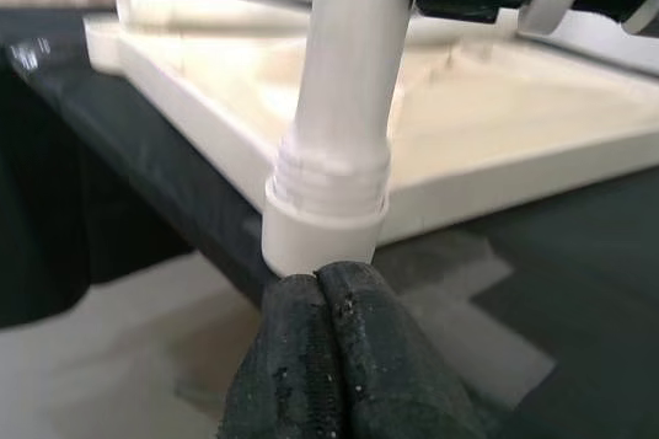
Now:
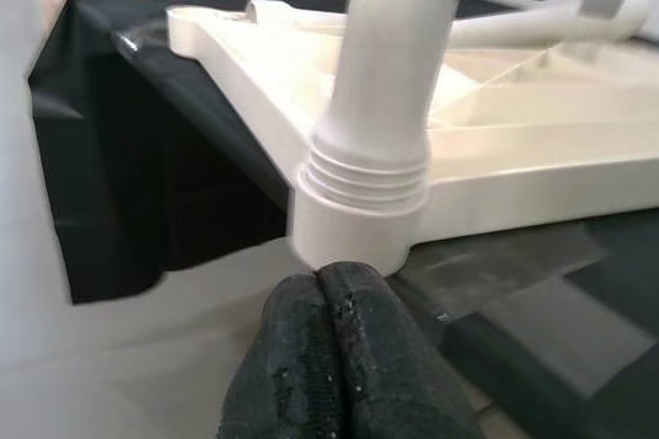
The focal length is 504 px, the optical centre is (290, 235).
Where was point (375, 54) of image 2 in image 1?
moved
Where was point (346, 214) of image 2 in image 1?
moved
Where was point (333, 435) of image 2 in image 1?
on the gripper
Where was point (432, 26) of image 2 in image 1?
moved
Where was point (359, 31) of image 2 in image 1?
moved
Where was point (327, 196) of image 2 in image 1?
moved
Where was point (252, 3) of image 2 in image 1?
moved
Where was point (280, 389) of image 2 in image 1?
on the gripper
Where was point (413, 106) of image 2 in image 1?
moved
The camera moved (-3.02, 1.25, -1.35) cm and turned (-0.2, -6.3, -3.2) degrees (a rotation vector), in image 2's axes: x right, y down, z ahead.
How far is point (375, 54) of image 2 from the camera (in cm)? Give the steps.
Match in image 1: it moved, so can't triangulate
Depth ≈ 19.1 cm
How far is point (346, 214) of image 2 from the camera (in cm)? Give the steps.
Match in image 1: it moved, so can't triangulate
Depth ≈ 22.2 cm
